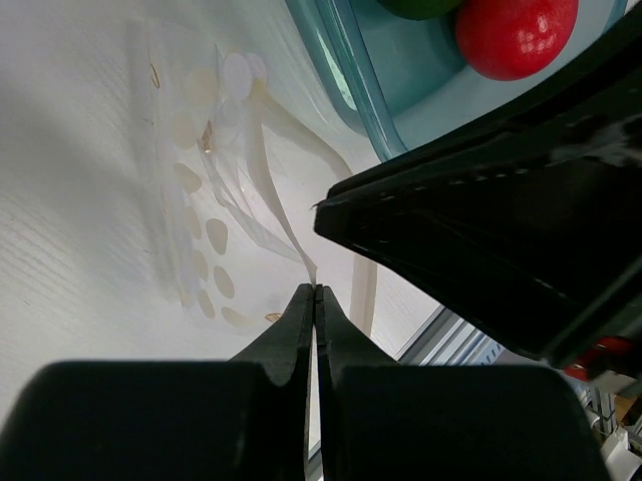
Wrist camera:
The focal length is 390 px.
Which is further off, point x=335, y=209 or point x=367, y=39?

Point x=367, y=39.

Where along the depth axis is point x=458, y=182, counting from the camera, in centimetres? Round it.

Roughly 10 centimetres.

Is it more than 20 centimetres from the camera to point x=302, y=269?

Yes.

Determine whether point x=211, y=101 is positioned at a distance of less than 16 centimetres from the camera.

No.

